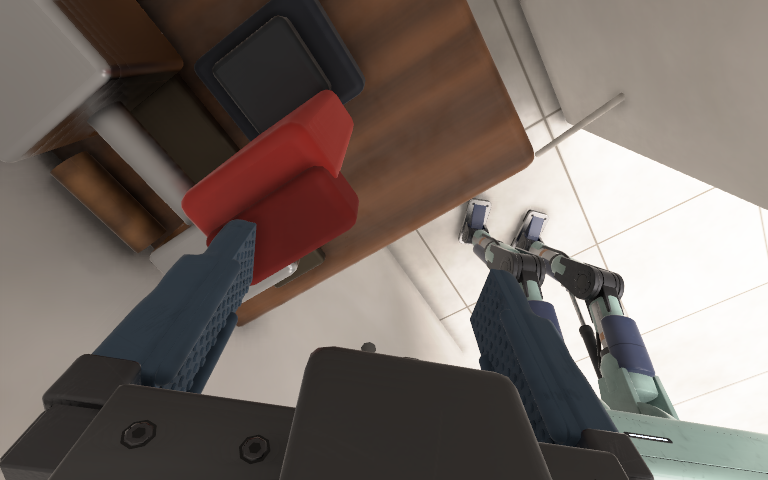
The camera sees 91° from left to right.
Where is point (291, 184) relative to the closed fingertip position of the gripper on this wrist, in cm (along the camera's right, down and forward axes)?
(-3.4, -3.8, 0.3)

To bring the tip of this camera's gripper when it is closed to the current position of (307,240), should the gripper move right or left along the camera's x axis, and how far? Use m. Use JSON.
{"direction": "left", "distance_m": 0.029}

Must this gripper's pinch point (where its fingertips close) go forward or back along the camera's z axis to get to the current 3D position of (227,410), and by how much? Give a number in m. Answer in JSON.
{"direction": "back", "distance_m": 0.092}

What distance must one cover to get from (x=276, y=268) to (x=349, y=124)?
12.2 centimetres

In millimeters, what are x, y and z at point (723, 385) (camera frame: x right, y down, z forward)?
(1476, 633, 1646)

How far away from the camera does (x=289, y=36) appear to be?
258 mm

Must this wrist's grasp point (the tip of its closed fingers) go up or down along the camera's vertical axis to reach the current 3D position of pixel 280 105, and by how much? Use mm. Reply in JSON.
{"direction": "up", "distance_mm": 113}

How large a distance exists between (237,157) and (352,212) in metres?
0.056

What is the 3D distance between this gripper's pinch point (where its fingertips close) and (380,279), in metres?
0.918

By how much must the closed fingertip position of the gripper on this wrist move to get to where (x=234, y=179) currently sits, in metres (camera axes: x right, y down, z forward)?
(-0.059, -0.041, 0.007)

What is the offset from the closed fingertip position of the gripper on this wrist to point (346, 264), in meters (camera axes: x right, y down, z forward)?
(-0.037, 0.014, 0.274)

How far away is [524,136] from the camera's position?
369 mm

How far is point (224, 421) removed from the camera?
6.4 cm

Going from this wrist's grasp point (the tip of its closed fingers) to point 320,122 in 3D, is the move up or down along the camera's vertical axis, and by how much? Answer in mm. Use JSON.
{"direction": "up", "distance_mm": 73}

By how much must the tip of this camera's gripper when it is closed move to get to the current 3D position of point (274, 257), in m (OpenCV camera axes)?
(-0.045, -0.006, 0.017)

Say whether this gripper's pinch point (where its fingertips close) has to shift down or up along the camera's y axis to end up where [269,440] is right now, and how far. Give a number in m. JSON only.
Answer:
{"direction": "down", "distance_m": 0.019}

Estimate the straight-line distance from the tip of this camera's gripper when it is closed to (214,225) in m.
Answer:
0.077

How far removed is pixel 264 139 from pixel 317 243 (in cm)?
5.0

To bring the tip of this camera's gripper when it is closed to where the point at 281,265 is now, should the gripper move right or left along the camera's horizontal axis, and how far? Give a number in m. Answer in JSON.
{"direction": "left", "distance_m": 0.043}

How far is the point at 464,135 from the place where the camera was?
0.364 meters
